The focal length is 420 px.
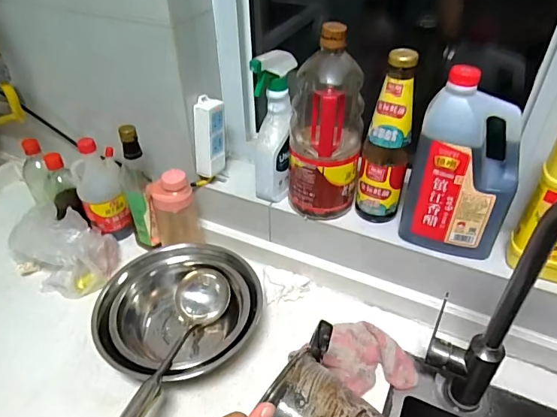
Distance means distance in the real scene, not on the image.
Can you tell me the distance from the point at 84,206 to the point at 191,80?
306 mm

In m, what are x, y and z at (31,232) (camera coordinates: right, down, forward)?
(-0.417, 0.041, 0.712)

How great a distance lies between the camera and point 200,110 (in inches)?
26.88

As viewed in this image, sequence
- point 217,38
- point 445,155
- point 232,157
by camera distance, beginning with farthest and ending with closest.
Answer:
point 232,157
point 217,38
point 445,155

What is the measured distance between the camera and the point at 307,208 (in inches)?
27.09

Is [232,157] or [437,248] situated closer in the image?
[437,248]

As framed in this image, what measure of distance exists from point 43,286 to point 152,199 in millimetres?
254

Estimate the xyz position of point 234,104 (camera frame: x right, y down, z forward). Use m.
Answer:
(-0.079, -0.188, 0.763)

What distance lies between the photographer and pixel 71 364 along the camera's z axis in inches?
24.81

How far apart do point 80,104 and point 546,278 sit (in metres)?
0.89

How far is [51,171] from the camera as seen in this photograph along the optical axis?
2.545 feet

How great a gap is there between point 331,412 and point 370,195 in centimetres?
36.7

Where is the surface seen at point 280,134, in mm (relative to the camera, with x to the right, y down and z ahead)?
(4, -116, 664)

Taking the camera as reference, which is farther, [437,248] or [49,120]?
[49,120]

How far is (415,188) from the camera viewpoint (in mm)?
599

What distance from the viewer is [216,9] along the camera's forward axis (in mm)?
673

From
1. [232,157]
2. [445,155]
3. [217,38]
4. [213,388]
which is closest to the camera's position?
[445,155]

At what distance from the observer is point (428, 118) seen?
21.49 inches

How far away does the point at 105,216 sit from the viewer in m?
0.78

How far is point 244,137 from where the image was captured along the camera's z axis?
0.79m

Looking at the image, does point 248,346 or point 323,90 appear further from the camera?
point 248,346

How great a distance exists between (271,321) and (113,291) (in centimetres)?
25.3

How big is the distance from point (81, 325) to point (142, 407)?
0.25 metres
